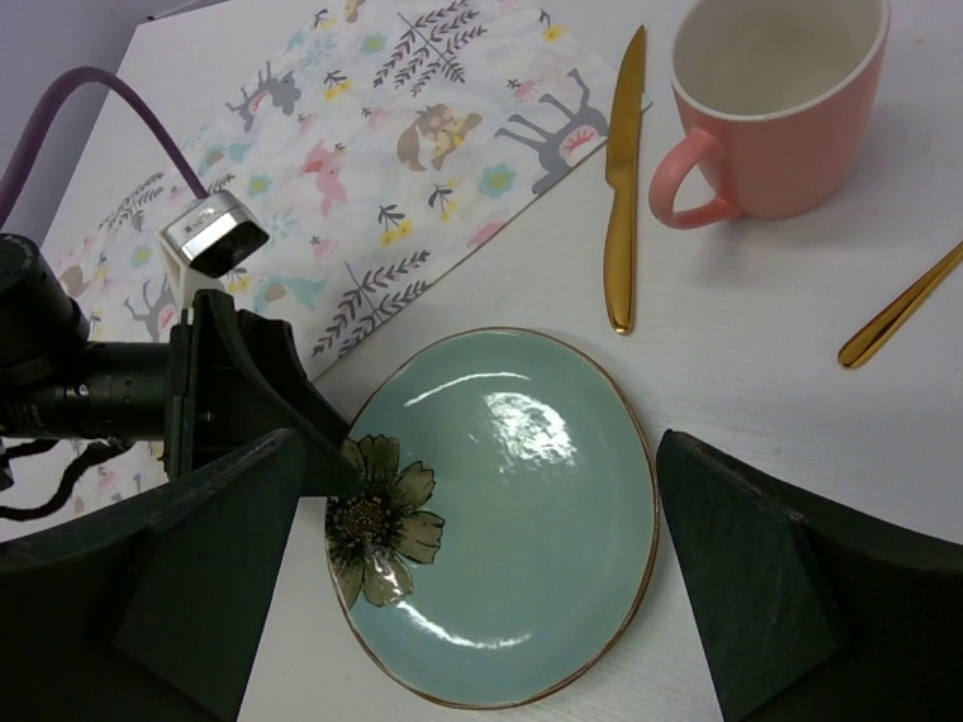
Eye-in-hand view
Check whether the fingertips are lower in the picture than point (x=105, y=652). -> No
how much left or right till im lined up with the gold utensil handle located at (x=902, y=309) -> Right 0.199m
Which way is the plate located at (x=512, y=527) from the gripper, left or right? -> Right
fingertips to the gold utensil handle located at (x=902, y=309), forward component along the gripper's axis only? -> 0.118m
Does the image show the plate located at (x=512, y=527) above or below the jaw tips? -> Below
